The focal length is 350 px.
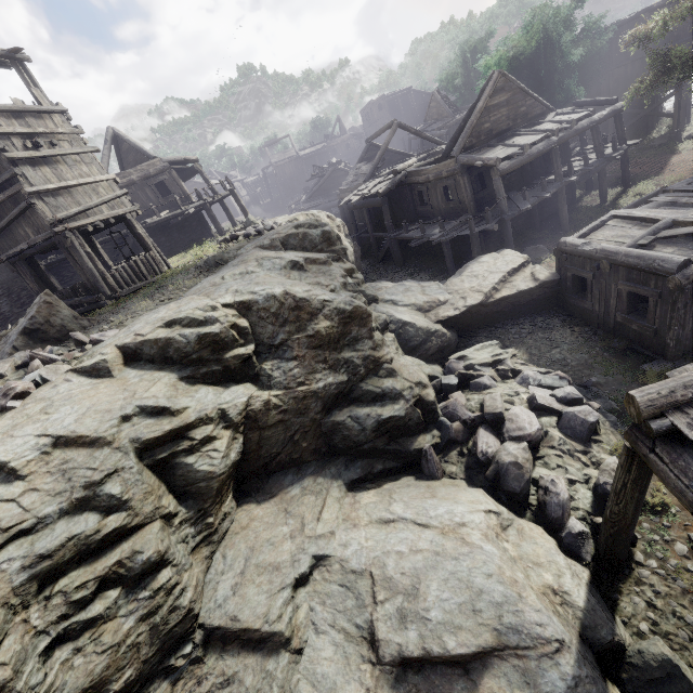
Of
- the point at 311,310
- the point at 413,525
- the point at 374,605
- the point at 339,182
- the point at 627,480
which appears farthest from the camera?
the point at 339,182

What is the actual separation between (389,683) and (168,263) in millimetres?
16142

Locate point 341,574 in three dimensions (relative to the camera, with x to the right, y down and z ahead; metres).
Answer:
(-0.09, 4.41, 6.70)

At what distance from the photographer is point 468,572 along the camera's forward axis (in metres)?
5.99

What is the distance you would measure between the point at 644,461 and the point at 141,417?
307 inches

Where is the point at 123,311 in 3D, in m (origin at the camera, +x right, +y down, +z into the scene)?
(-7.00, -1.11, 10.91)

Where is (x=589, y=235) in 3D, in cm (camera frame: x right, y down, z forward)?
(908, -415, 1295)

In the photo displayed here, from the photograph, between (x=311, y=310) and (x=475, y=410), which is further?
(x=475, y=410)

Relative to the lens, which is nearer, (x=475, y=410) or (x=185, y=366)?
(x=185, y=366)

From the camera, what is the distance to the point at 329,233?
16.4m

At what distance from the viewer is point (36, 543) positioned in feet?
15.3

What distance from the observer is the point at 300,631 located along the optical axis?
20.2 ft

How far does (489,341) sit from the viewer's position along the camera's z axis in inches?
520

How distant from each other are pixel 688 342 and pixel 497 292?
5.83 metres

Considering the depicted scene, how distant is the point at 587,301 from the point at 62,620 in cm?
1579

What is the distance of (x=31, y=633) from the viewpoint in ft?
14.3

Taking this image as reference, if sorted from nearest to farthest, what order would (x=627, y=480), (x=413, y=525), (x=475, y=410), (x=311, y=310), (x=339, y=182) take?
1. (x=627, y=480)
2. (x=413, y=525)
3. (x=311, y=310)
4. (x=475, y=410)
5. (x=339, y=182)

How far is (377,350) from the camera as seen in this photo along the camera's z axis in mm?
9766

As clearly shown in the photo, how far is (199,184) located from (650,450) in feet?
207

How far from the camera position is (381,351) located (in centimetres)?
984

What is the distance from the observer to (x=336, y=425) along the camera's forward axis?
28.7 feet

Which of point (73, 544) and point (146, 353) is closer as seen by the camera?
point (73, 544)

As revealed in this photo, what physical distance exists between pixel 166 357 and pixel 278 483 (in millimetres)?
3834
